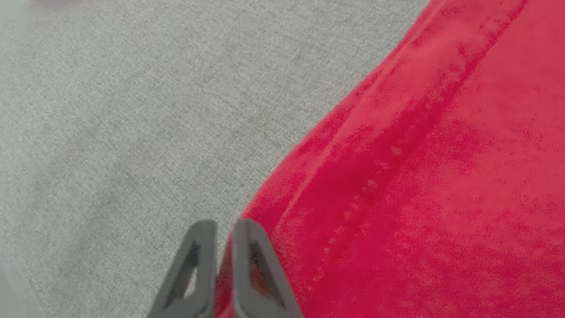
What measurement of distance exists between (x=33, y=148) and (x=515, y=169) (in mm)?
228

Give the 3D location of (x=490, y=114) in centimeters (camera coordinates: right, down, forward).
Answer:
(5.2, -1.1, 12.9)

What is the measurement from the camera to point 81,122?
0.243 m

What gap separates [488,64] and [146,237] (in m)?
0.130

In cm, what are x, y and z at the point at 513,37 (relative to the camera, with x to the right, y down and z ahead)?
(6.2, -3.3, 13.9)

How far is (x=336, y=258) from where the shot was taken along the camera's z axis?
12.1 centimetres

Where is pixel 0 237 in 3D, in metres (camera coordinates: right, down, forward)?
(-0.138, 0.038, 0.228)

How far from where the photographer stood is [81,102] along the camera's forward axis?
252mm

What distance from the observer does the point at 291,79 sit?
199 mm

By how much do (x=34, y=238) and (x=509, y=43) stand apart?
203 millimetres

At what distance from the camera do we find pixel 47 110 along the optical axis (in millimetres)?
263

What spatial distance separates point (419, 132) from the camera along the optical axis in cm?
13.1

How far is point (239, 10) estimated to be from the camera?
23.9 centimetres

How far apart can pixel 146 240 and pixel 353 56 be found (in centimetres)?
10.6

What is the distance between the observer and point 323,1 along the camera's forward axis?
220mm

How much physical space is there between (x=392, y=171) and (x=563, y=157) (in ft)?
0.127

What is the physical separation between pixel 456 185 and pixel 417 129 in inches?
0.73

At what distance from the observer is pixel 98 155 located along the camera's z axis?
0.735 ft
